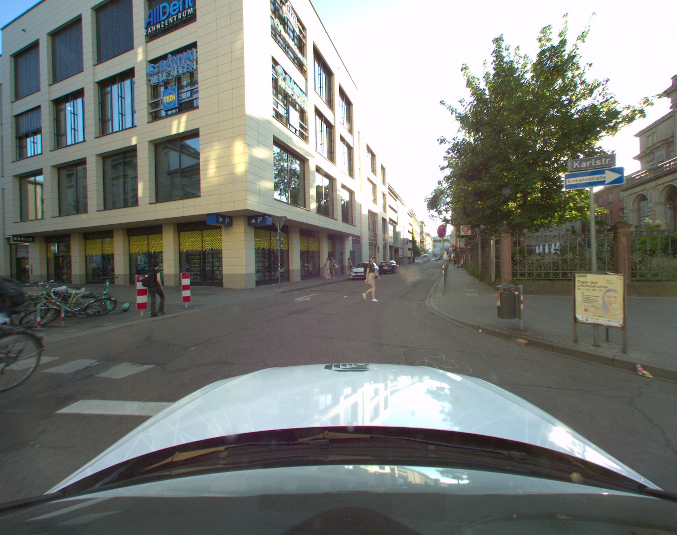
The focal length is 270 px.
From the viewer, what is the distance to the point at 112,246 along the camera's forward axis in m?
19.1

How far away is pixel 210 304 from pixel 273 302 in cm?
233

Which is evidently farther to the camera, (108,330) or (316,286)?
(316,286)

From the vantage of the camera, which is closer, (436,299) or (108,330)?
(108,330)

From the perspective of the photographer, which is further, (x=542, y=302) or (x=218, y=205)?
(x=218, y=205)

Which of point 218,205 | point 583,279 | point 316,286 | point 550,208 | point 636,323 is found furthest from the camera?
point 316,286

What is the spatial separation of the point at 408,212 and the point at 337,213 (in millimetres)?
55531

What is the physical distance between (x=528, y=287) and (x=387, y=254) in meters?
37.4

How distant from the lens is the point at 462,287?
14.1 meters

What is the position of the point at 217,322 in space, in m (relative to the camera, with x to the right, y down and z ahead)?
(-3.30, 1.47, 7.60)

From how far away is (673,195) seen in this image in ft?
85.4

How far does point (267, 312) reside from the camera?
9055 millimetres

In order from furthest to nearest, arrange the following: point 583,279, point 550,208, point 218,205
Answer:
1. point 218,205
2. point 550,208
3. point 583,279

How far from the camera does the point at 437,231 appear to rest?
11560mm

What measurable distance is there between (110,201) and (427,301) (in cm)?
1980

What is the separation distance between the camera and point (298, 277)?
63.0 ft

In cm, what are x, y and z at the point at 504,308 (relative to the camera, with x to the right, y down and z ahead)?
(358, 87, 587)

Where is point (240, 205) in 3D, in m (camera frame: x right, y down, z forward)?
(-4.48, -2.84, 12.63)

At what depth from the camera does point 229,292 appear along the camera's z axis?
14.0 metres

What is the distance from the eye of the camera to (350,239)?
29022 millimetres

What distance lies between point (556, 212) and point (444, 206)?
3426cm

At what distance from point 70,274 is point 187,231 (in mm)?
12357

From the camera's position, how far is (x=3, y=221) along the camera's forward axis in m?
23.9
